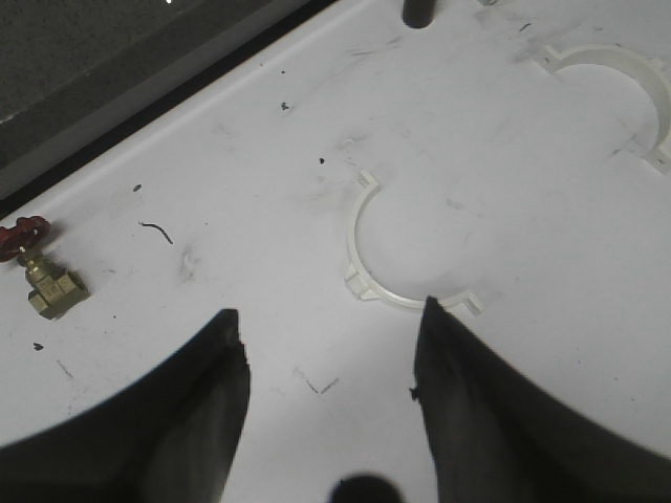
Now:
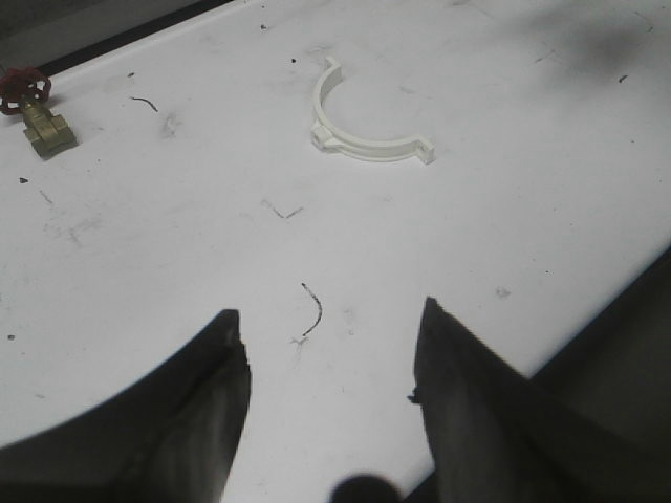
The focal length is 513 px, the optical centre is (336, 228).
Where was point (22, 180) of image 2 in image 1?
[37, 347]
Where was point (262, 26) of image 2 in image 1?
[283, 105]
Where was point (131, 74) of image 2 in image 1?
[137, 188]
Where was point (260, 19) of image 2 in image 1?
[280, 93]
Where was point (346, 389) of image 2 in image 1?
out of view
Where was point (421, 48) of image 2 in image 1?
[473, 136]
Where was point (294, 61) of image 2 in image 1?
[322, 161]
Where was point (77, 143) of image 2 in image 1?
[88, 292]
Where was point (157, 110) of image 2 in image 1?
[172, 241]
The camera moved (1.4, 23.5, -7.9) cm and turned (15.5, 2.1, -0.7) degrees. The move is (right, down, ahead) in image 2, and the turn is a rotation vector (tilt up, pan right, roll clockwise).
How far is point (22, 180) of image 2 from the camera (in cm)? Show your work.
In image 1: (37, 347)
Lens distortion: small
Without the rotation = (37, 347) rotated by (-15.5, -2.1, 0.7) degrees = (-26, 508)
Shift in y = 508 − 180 = 328 px
Pixels from centre = 508 − 228 = 280 px
Depth = (focal length × move down − pixels from centre × move ahead) ÷ shift = (513 × 23.5 − 280 × (-7.9)) ÷ 328 = (12055.5 − (-2212)) ÷ 328 = 14267.5 ÷ 328 = 43.5 cm
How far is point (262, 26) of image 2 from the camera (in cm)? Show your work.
In image 1: (283, 105)
Lens distortion: small
Without the rotation = (283, 105) rotated by (-15.5, -2.1, 0.7) degrees = (266, 245)
Shift in y = 245 − 26 = 219 px
Pixels from centre = 245 − 228 = 17 px
Depth = (focal length × move down − pixels from centre × move ahead) ÷ shift = (513 × 23.5 − 17 × (-7.9)) ÷ 219 = (12055.5 − (-134.3)) ÷ 219 = 12189.8 ÷ 219 = 55.7 cm
